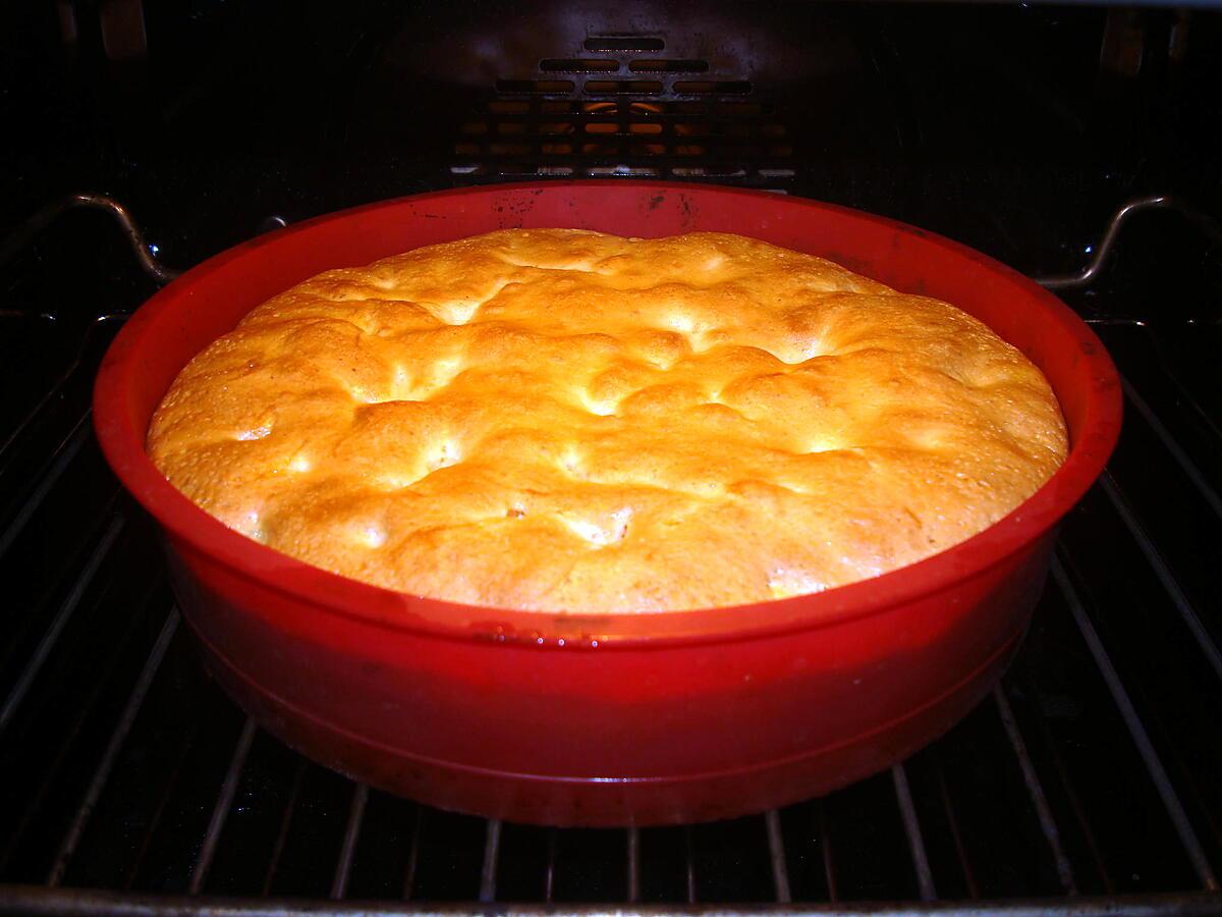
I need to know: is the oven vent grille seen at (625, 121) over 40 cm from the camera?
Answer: yes
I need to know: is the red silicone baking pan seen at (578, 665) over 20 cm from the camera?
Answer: yes
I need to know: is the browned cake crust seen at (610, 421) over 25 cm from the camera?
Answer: yes
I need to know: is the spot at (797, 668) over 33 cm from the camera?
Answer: yes
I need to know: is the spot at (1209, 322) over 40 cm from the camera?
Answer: yes
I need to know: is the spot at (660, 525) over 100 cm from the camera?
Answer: no
